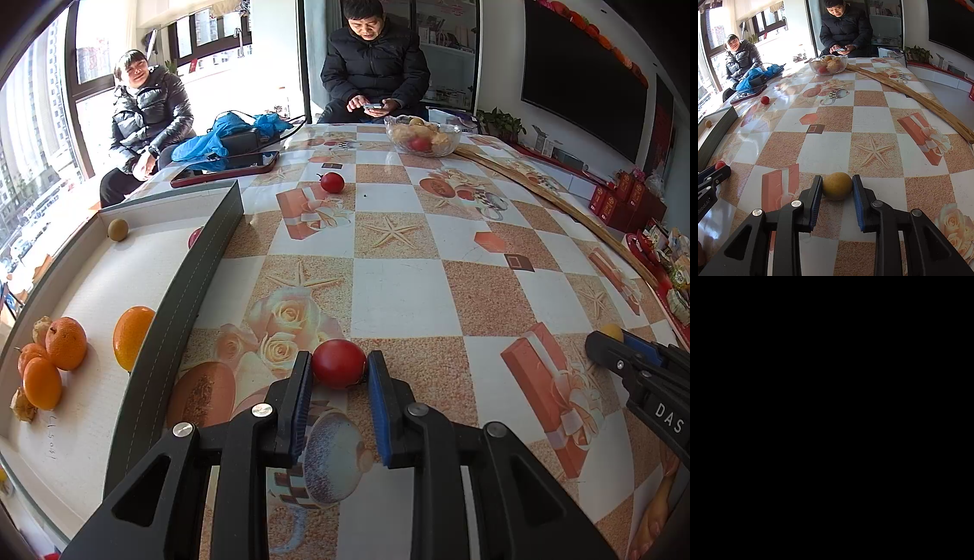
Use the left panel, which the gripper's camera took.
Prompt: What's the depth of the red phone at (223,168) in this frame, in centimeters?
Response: 32.1

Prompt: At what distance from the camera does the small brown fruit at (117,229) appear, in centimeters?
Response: 20.7

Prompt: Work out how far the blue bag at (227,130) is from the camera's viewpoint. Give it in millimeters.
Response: 355

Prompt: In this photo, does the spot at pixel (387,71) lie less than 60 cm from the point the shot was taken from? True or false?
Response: false

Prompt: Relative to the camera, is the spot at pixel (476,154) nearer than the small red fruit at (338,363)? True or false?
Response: false

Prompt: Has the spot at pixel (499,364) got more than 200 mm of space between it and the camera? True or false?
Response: false

